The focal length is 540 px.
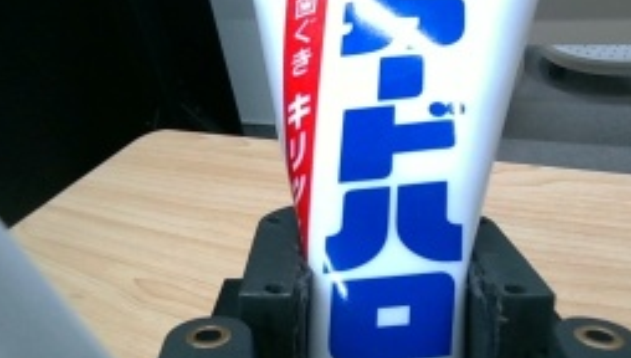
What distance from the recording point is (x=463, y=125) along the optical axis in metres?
0.082

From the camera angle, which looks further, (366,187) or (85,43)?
(85,43)

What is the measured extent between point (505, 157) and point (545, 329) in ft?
4.579

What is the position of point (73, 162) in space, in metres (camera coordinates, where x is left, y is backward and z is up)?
(0.533, -1.203, 0.034)

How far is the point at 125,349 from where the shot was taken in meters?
0.293

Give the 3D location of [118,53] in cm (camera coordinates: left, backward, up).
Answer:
(44.8, -125.7, 28.4)

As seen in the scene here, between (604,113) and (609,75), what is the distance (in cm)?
23.1

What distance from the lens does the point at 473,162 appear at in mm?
82

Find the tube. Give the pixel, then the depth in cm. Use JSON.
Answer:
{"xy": [393, 227], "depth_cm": 8.1}

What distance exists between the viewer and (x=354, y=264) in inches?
3.20

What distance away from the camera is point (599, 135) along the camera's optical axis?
4.536ft

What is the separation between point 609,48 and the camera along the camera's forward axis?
1553 mm

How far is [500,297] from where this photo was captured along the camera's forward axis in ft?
0.236

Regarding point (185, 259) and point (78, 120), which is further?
point (78, 120)

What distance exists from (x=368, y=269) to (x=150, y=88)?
1290 mm

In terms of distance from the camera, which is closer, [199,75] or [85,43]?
[85,43]

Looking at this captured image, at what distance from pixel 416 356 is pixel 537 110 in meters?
1.620

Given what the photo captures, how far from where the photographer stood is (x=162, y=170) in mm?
465
